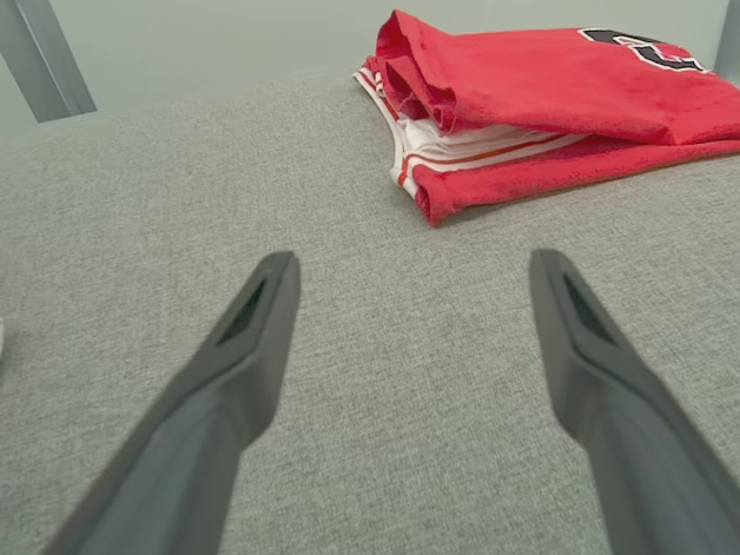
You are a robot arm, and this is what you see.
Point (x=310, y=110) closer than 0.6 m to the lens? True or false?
true

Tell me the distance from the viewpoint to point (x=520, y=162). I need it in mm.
Its depth is about 285 mm.

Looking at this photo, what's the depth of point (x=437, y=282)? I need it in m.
Estimated at 0.248 m.

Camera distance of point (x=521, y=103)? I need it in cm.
Depth: 27.0 cm.

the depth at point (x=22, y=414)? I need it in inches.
Depth: 8.7 in.

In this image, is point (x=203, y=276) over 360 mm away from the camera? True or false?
false

